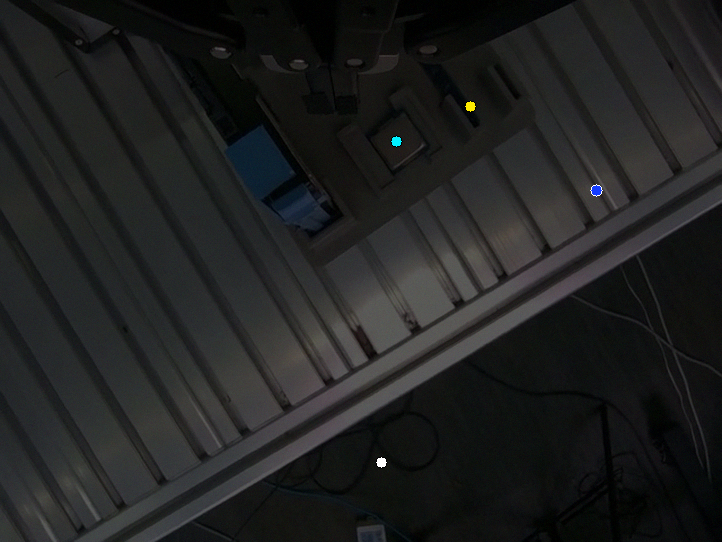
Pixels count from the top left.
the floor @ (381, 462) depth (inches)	47.2
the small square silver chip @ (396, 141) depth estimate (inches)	13.1
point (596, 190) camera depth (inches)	13.7
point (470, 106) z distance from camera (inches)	12.3
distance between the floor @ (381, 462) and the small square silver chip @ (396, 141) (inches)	42.0
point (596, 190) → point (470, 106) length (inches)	4.9
